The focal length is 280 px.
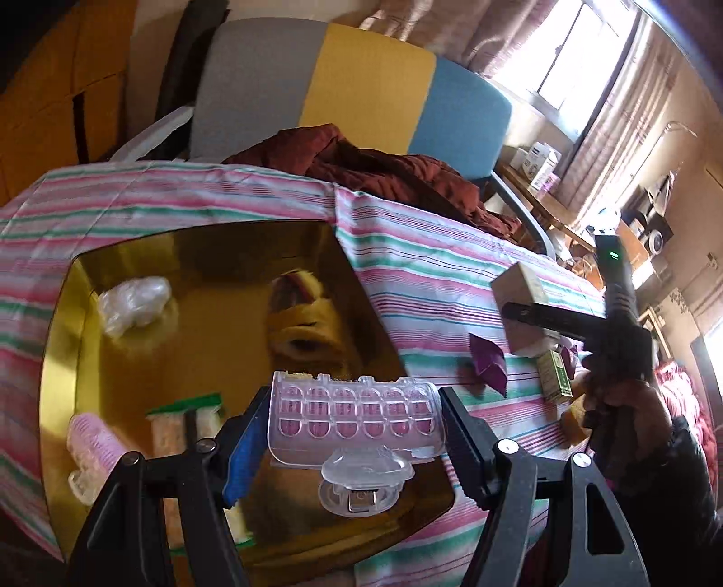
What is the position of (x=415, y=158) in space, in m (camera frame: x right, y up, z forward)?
(0.137, 0.359, 0.552)

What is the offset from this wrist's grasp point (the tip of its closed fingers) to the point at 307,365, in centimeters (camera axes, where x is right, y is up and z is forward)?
(-4.0, -0.8, 9.9)

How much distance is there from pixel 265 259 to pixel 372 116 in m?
0.759

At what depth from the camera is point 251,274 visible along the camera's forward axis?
0.266 m

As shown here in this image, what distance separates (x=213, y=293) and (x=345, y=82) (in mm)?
819

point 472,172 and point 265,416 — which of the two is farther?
point 472,172

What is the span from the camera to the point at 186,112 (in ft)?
1.922

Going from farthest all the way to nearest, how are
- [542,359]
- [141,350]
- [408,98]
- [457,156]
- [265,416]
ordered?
[457,156] > [408,98] > [542,359] > [141,350] > [265,416]

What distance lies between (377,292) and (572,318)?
20.3 centimetres

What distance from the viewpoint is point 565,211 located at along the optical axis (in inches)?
43.42

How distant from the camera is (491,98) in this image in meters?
0.706

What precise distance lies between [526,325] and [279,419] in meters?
0.268

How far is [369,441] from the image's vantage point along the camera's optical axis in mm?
95

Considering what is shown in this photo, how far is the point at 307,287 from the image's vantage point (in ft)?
0.707

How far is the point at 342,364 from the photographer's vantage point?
23.8 centimetres

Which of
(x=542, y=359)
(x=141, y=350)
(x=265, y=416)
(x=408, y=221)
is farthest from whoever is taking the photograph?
(x=408, y=221)

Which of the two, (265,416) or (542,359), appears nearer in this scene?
(265,416)

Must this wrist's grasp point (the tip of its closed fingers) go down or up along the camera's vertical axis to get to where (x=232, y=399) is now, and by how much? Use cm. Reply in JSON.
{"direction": "down", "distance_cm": 3.0}

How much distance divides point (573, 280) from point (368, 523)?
0.765 metres

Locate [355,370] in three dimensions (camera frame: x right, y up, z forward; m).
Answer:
(0.001, -0.048, 0.239)

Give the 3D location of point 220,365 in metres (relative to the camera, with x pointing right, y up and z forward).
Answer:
(-0.110, -0.041, 0.206)

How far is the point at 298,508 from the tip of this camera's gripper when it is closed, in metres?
0.115

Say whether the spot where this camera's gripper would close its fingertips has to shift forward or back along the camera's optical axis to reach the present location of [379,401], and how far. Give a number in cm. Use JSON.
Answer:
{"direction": "back", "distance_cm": 2.5}

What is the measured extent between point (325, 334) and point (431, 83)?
95.4 centimetres

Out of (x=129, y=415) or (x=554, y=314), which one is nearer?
(x=129, y=415)

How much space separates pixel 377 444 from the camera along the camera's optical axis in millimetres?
95

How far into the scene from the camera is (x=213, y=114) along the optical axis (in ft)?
2.110
